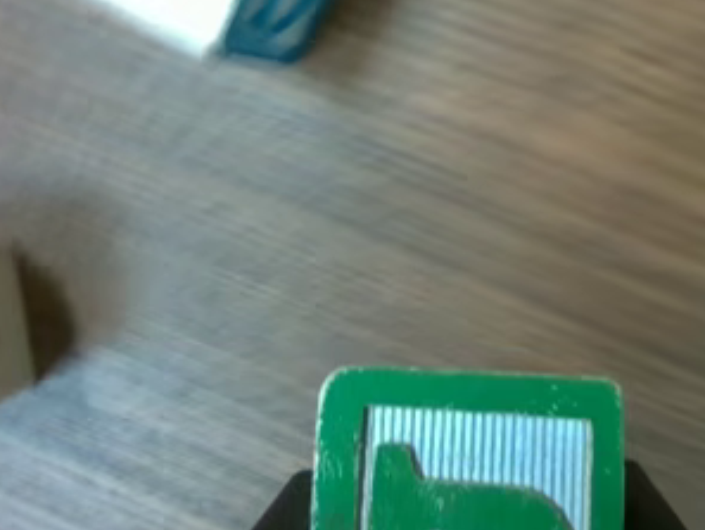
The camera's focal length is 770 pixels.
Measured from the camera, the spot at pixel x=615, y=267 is 5.0 in away.
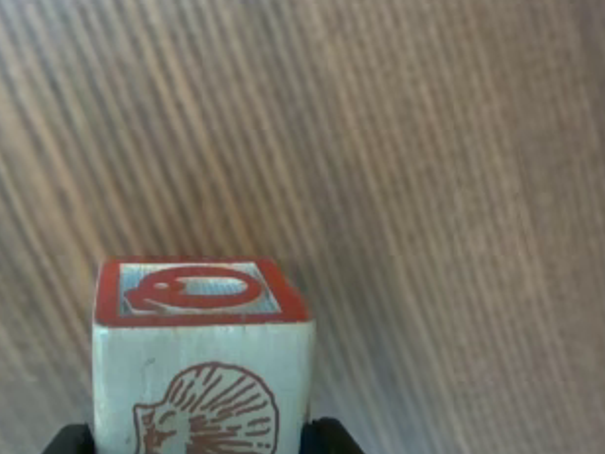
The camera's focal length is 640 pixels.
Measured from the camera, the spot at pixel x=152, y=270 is 4.0 in away.
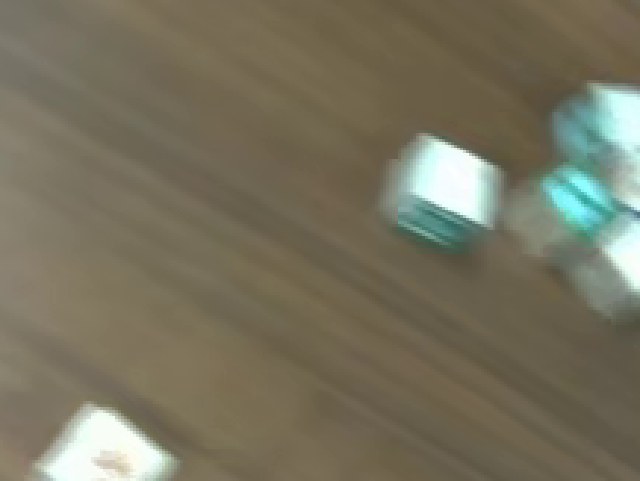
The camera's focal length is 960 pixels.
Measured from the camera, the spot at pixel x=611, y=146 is 18.0 in away.
